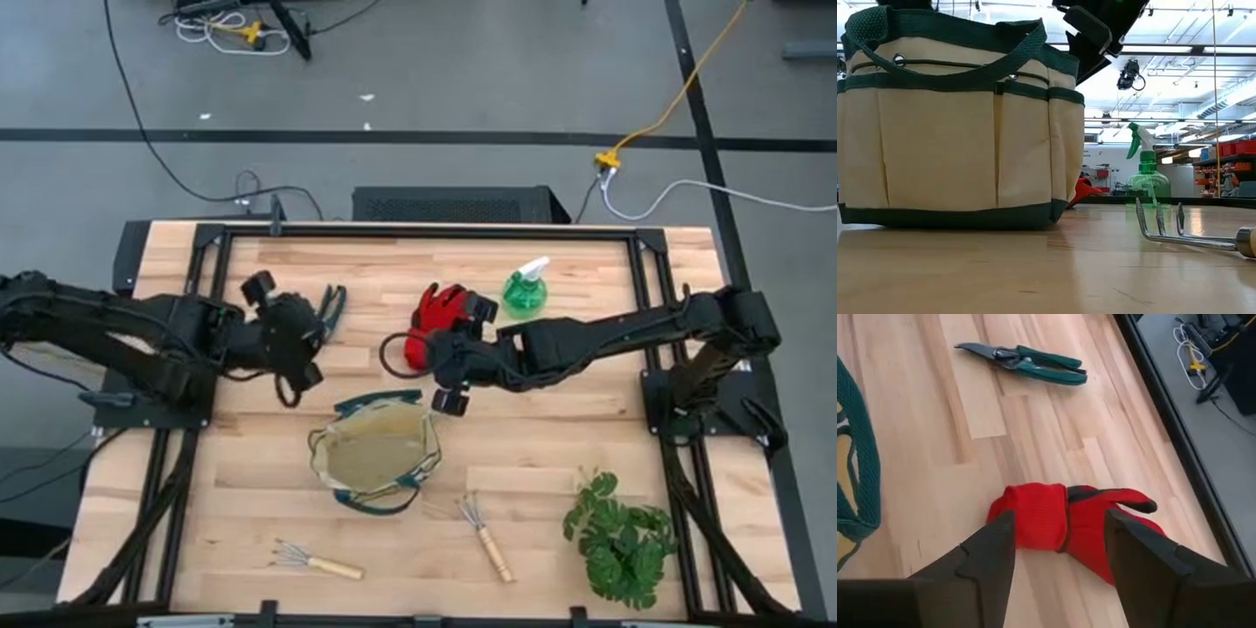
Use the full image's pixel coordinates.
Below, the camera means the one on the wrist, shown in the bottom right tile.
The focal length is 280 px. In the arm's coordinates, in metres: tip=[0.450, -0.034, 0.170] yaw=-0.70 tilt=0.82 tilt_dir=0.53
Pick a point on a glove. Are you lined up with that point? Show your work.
Glove: pixel (1068, 528)
Going straight down, the gripper lands at: (981, 562)
Gap right in the image ≈ 0.073 m
Gap up in the image ≈ 0.030 m
Image right, in the arm's axes = (cos(yaw), sin(yaw)) = (cos(-0.70), sin(-0.70)) = (0.765, -0.644)
Image up, in the arm's axes = (-sin(yaw), cos(yaw)) = (0.644, 0.765)
Move = gap right × image right + gap up × image up = 0.073 × (0.765, -0.644) + 0.030 × (0.644, 0.765) = (0.075, -0.024) m
New position = tip + move = (0.450, -0.034) + (0.075, -0.024) = (0.525, -0.058) m
Length of the move = √(0.075² + (-0.024)²) = 0.079 m
Lined up (within 0.02 m)? 0.079 ≥ 0.02, so no
